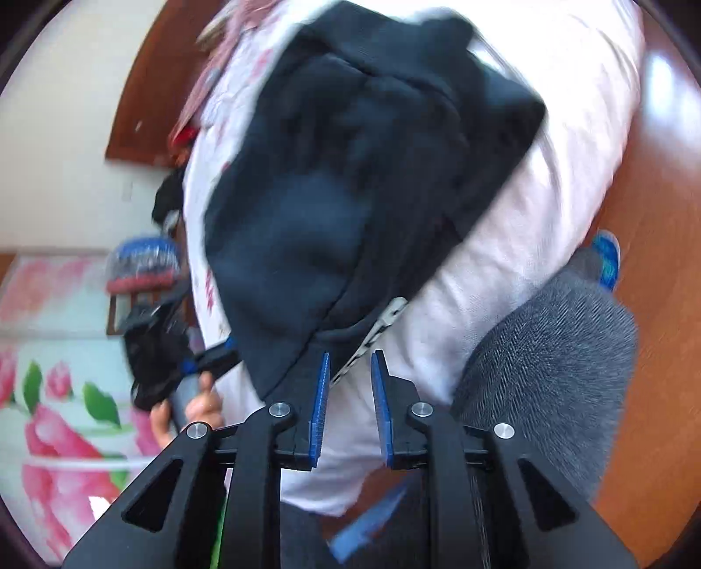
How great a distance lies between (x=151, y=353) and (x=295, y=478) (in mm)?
220

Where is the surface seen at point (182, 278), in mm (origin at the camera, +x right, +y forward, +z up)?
(-860, 1185, 70)

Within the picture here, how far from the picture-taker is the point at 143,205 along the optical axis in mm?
1559

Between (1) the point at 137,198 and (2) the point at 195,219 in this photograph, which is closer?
(2) the point at 195,219

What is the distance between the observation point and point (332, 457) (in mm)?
219

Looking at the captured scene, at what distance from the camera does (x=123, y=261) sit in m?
1.032

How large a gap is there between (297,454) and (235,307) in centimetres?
20.4

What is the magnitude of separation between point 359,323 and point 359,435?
0.321ft

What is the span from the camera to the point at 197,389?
0.245 metres

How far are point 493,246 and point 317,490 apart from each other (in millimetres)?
327

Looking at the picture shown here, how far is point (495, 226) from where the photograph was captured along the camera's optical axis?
0.131 m

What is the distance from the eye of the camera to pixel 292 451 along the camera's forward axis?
0.062m

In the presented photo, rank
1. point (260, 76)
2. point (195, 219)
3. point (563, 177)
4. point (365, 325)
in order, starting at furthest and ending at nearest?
point (195, 219) > point (260, 76) > point (365, 325) > point (563, 177)

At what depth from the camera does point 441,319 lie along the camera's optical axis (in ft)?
0.505

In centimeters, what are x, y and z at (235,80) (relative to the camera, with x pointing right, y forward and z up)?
(-36.9, 60.9, 68.4)

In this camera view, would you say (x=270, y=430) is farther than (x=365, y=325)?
No

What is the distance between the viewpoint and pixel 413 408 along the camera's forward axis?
0.243 ft
